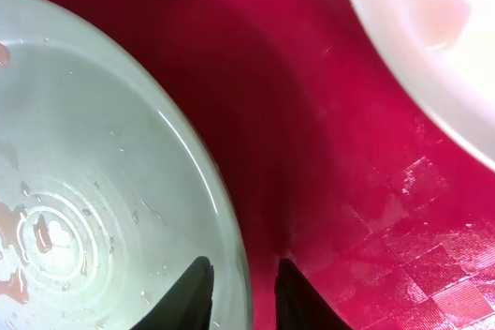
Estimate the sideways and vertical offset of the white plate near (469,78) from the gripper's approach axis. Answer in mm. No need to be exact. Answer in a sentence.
The gripper should go 57mm right and 59mm up.
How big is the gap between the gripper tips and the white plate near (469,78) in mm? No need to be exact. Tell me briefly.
Approximately 82mm.
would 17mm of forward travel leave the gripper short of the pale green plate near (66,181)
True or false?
true
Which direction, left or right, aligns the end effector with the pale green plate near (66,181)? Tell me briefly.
Confirmed: left.
